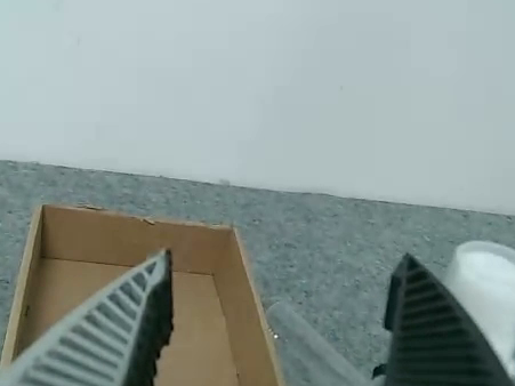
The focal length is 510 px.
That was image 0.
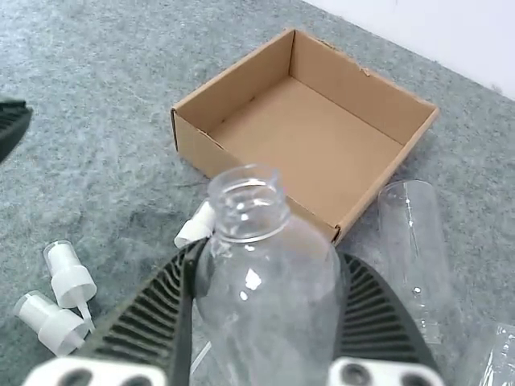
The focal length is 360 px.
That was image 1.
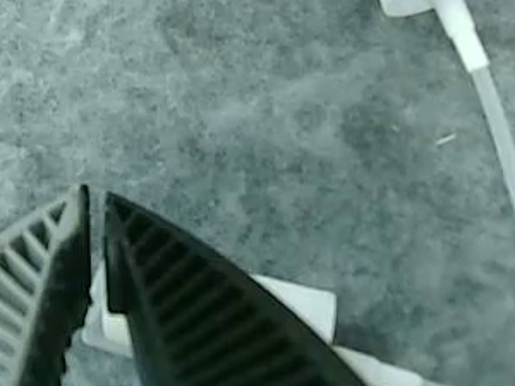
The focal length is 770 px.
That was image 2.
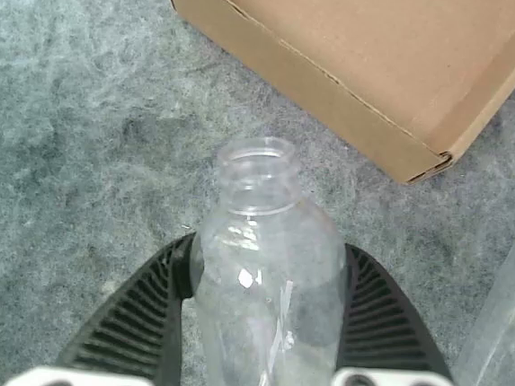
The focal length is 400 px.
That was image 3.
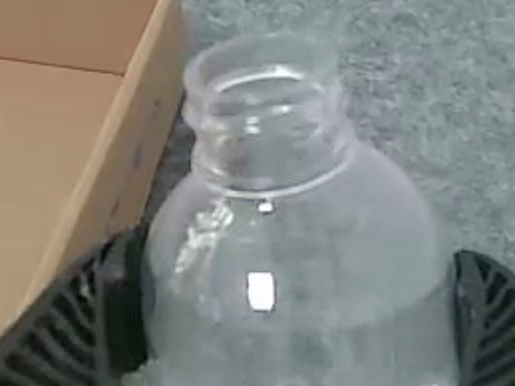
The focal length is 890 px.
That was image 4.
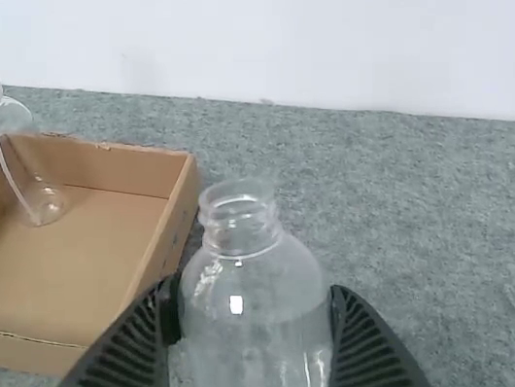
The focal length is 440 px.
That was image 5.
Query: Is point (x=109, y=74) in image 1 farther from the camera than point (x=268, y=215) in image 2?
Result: yes
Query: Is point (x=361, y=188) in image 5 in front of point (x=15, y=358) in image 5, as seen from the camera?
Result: no
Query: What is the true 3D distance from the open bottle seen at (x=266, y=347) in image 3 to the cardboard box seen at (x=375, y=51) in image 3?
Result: 16.0 cm
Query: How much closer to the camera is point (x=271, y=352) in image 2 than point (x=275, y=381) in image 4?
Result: 2.6 cm
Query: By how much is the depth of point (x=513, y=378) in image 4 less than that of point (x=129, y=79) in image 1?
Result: 27.8 cm
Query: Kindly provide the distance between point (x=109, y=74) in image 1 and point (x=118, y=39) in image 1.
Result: 5.8 cm
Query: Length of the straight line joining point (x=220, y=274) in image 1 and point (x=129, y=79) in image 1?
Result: 32.9 cm
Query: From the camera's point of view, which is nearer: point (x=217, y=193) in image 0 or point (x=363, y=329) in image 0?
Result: point (x=363, y=329) in image 0
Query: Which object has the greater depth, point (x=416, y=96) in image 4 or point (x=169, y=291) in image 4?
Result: point (x=416, y=96) in image 4
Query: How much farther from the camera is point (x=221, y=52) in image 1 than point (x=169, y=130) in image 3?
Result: 21.0 cm
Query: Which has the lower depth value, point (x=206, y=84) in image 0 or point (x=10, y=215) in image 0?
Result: point (x=10, y=215) in image 0
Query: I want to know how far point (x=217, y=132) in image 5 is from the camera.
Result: 42.3 cm
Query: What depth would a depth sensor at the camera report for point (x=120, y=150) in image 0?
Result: 61.4 cm
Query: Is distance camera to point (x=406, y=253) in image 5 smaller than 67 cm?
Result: yes
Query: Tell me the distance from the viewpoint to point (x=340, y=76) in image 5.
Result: 45.7 cm
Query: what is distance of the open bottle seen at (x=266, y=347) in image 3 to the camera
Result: 12.7 cm
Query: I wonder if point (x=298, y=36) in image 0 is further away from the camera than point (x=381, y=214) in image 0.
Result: no
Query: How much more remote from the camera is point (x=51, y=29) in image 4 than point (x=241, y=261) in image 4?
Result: 21.4 cm
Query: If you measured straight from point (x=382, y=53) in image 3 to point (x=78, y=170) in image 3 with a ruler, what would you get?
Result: 16.9 cm
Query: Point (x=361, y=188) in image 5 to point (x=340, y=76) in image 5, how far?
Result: 14.9 cm
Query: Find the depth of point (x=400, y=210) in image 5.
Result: 34.8 cm
